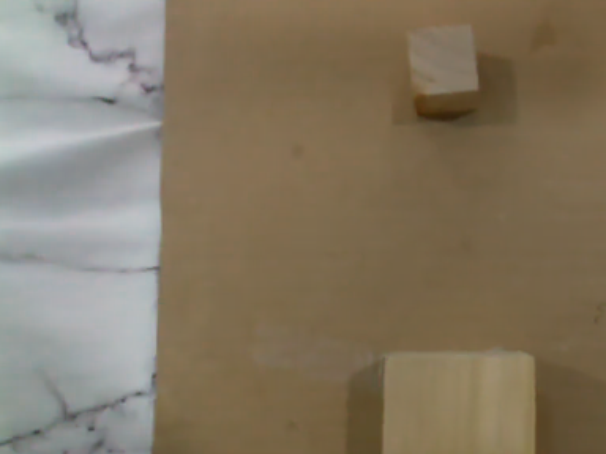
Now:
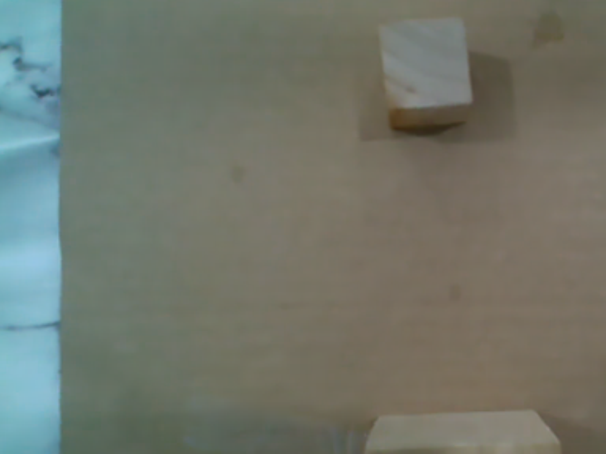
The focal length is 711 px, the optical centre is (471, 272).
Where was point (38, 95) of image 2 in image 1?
[146, 91]
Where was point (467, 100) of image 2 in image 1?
[475, 87]
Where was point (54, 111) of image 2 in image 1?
[158, 104]
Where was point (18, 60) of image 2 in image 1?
[131, 65]
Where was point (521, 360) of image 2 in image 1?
[520, 302]
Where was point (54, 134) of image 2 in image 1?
[158, 122]
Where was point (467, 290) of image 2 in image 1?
[476, 245]
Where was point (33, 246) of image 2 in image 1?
[139, 208]
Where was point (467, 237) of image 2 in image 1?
[477, 202]
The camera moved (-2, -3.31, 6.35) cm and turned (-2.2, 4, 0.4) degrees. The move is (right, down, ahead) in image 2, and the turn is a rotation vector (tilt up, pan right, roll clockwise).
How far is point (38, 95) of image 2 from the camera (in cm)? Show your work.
In image 1: (146, 91)
Lens distortion: small
Without the rotation = (146, 91) rotated by (2.2, -4, -0.4) degrees = (79, 57)
Shift in x = 79 - 38 = 41 px
Pixels from centre = 79 - 471 = -392 px
Depth = (focal length × move right - pixels from centre × move ahead) / shift = (711 × (-2) - (-392) × 6.35) / 41 = (-1422 - (-2489.2)) / 41 = 1067.2 / 41 = 26.0 cm
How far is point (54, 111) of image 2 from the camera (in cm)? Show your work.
In image 1: (158, 104)
Lens distortion: small
Without the rotation = (158, 104) rotated by (2.2, -4, -0.4) degrees = (92, 71)
Shift in y = 71 - 111 = -40 px
Pixels from centre = 71 - 272 = -201 px
Depth = (focal length × move down - pixels from centre × move ahead) / shift = (711 × (-3.31) - (-201) × 6.35) / (-40) = (-2353.41 - (-1276.35)) / (-40) = -1077.06 / (-40) = 26.9 cm
